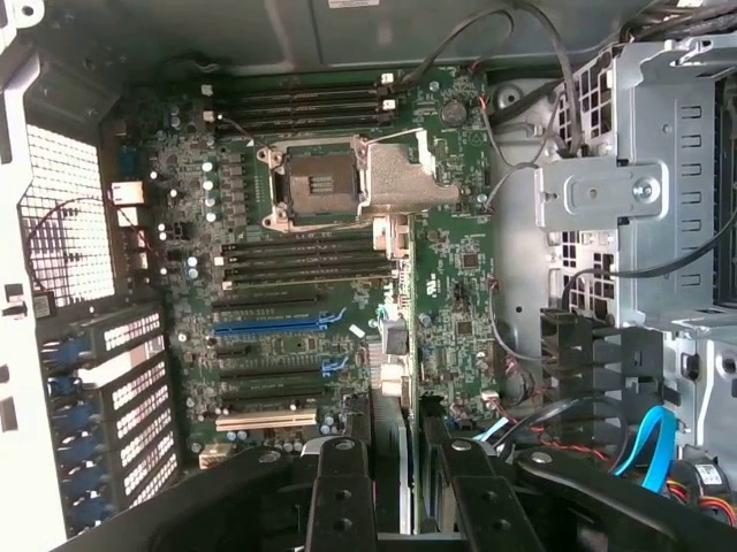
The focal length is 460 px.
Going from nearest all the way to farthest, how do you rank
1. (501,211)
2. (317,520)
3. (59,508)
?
1. (317,520)
2. (59,508)
3. (501,211)

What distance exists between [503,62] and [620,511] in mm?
381

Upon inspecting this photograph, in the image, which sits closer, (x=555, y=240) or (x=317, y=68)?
(x=317, y=68)

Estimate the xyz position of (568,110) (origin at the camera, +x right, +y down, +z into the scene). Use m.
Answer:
(0.166, -0.141, 0.371)

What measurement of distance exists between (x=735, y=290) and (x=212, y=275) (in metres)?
0.394

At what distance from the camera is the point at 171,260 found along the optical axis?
0.371 m

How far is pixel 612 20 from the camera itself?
0.314 meters

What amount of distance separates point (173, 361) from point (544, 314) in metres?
0.311

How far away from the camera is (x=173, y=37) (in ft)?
0.995

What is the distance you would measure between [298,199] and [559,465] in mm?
318

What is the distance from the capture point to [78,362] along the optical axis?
0.279m

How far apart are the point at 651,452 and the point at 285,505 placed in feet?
1.017

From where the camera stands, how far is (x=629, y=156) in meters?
0.308

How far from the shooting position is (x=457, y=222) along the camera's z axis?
387 millimetres

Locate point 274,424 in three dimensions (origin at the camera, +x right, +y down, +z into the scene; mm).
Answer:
(-79, 122, 386)

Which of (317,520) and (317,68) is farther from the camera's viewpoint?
(317,68)

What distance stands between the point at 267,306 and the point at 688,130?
1.101 feet

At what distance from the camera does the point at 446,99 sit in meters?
0.377

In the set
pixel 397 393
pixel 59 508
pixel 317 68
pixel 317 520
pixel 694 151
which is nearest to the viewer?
pixel 317 520

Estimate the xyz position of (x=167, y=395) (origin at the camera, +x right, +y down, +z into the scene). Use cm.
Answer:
(-16.9, 9.6, 38.2)

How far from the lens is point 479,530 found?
0.238ft

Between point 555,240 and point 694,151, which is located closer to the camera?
point 694,151

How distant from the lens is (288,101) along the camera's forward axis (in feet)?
1.219
